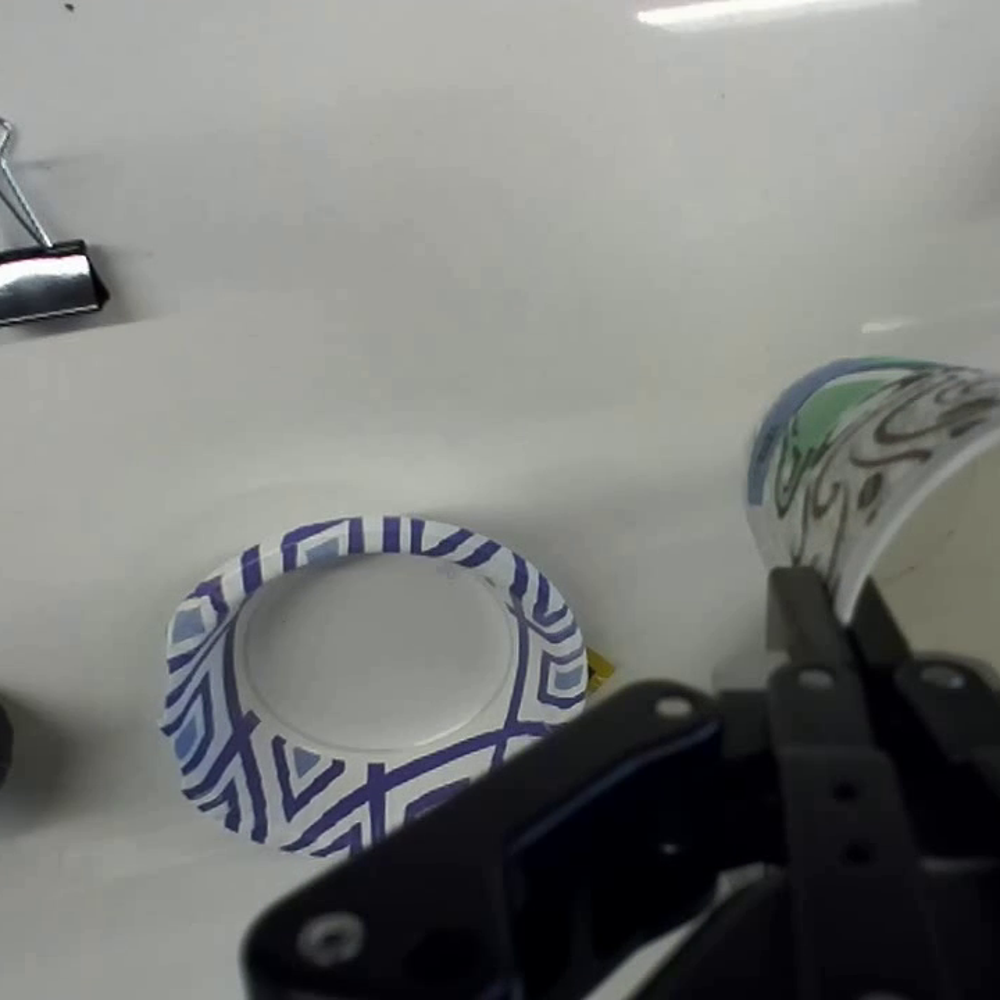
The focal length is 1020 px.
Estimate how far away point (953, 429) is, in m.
0.156
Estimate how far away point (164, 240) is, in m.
0.302
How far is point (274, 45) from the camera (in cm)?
28.3
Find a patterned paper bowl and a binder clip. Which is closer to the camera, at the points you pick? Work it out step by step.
Patterned paper bowl: at (367, 675), depth ≈ 39.4 cm
Binder clip: at (34, 282), depth ≈ 28.9 cm
Compare the depths: 28.9 < 39.4
Closer: binder clip
